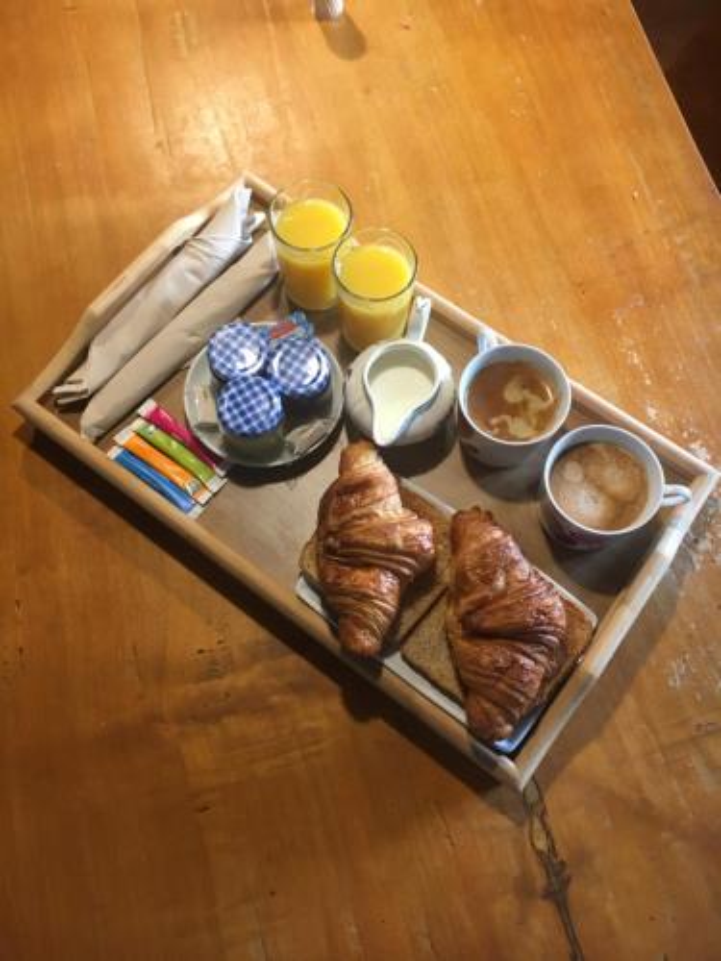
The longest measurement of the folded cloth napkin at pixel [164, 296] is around 21.4 cm.
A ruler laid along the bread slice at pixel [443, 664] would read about 12.4 cm.
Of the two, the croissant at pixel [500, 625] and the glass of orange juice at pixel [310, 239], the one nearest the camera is the croissant.
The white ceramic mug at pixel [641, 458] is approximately 8.8 cm in width.
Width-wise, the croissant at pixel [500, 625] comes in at 7.5 cm.
